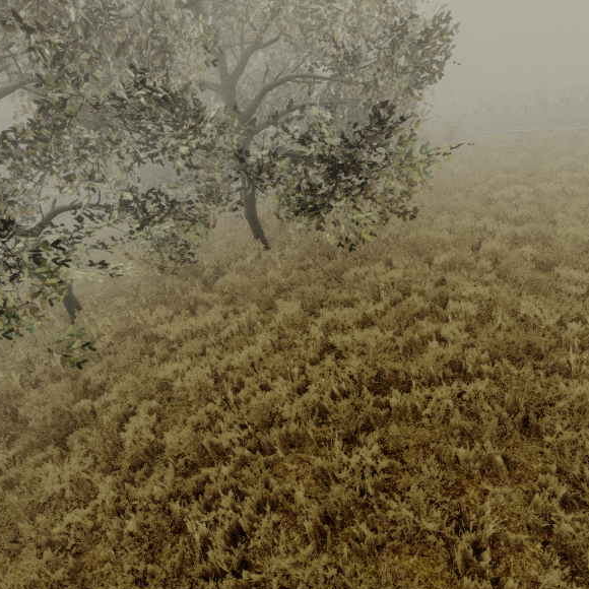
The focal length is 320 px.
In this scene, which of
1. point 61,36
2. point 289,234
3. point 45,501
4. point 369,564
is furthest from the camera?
point 289,234

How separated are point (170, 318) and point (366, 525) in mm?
6235

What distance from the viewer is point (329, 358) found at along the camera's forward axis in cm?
526

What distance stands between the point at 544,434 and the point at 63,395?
7.22 m

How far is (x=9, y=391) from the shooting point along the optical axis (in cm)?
646

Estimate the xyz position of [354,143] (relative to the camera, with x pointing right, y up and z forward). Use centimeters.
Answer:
(123, 306, 648)

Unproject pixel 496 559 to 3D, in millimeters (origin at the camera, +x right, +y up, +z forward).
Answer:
(1835, -2401, 3028)

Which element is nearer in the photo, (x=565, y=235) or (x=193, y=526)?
(x=193, y=526)

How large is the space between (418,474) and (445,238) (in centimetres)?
639

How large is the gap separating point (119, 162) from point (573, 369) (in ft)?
26.8

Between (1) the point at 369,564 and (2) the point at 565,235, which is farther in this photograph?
(2) the point at 565,235

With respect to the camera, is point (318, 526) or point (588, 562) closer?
point (588, 562)

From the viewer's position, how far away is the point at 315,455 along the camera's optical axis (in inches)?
171

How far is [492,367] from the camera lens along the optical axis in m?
4.84

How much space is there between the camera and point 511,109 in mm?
31868

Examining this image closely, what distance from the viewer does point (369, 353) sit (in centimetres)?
527

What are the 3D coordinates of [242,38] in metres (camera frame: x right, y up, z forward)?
(-1.39, 6.82, 8.42)

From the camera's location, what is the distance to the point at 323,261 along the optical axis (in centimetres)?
922

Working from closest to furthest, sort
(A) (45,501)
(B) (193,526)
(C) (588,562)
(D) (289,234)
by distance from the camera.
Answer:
(C) (588,562) < (B) (193,526) < (A) (45,501) < (D) (289,234)

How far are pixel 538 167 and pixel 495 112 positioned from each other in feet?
88.2

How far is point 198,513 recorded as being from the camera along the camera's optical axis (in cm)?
369
